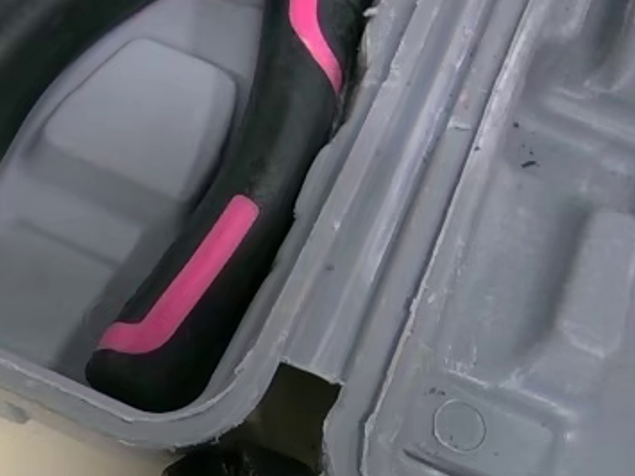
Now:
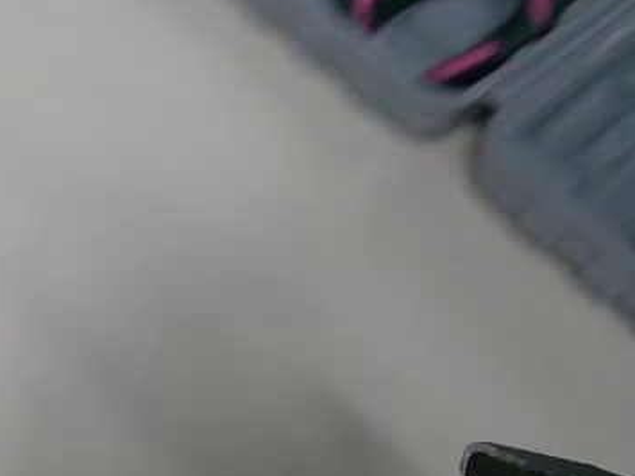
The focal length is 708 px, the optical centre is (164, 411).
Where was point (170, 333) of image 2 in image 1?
out of view
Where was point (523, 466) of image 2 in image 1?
on the gripper
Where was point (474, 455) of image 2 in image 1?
on the gripper
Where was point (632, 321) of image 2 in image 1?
out of view
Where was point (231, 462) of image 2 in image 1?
out of view
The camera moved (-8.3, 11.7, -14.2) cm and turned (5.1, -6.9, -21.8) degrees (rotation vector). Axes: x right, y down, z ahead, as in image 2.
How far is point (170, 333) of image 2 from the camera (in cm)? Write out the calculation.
In image 1: out of view, so can't triangulate
Estimated depth ≈ 20.3 cm
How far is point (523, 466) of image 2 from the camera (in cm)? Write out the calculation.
In image 1: it moves with the camera, so can't triangulate
Estimated depth ≈ 8.8 cm
